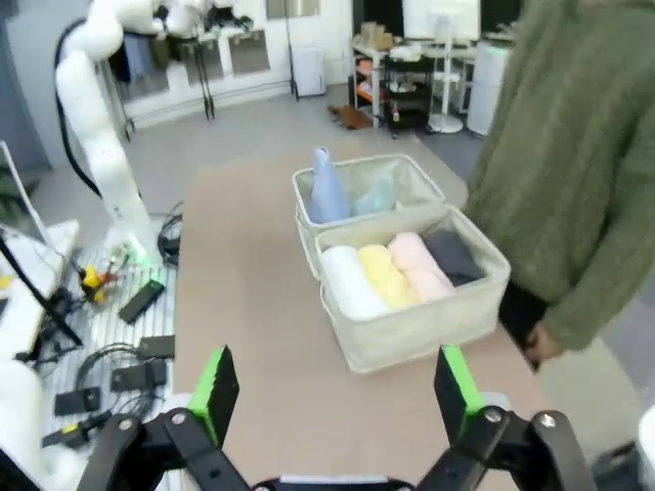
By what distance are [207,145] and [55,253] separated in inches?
100.34

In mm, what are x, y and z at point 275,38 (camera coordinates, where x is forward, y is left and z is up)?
(3758, 601, 2481)

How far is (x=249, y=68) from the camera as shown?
12.801 ft

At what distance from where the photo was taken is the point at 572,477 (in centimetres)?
6.6

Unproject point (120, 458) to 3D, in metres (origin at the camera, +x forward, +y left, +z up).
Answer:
(0.077, 0.055, -0.054)

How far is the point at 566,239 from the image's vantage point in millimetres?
528

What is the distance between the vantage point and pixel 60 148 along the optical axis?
3.566m

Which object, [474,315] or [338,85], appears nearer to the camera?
[474,315]

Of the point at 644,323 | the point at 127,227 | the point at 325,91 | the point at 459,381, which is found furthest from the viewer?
the point at 325,91

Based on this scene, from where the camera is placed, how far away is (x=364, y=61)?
3215 millimetres

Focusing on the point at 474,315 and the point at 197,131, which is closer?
the point at 474,315

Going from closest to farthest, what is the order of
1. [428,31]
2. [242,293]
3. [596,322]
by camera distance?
[596,322]
[242,293]
[428,31]

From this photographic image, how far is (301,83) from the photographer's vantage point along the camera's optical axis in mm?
3977

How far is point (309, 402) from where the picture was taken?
0.561 metres

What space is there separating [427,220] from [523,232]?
187mm

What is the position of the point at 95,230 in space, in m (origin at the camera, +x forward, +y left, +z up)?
(2.533, 1.829, 0.184)

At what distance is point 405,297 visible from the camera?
0.608m

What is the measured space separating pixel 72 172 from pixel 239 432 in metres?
4.205

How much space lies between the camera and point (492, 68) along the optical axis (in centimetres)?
267.8

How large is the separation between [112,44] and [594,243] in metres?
1.108

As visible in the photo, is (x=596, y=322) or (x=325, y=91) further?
(x=325, y=91)

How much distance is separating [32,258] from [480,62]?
132.85 inches

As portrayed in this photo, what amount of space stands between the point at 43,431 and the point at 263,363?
0.628 meters
